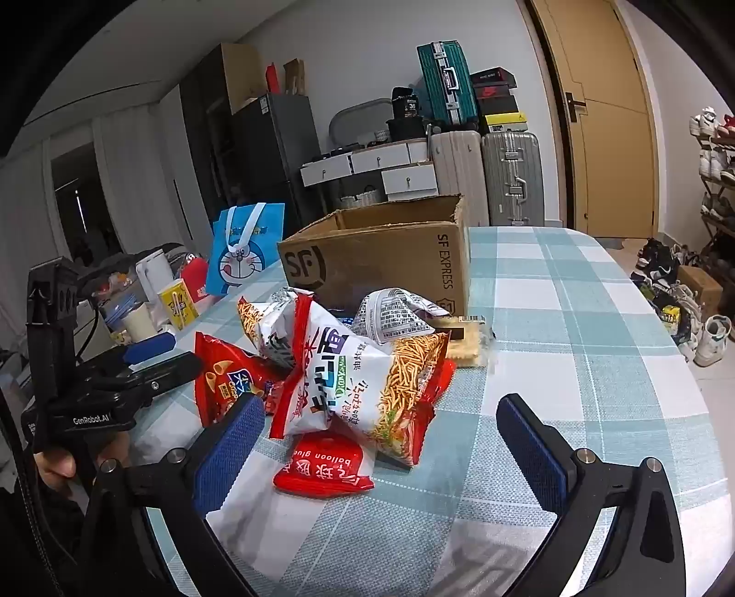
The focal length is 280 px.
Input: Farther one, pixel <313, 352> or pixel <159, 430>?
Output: pixel <159, 430>
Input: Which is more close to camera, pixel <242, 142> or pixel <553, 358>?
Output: pixel <553, 358>
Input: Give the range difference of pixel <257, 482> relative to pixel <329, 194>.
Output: -212.0 cm
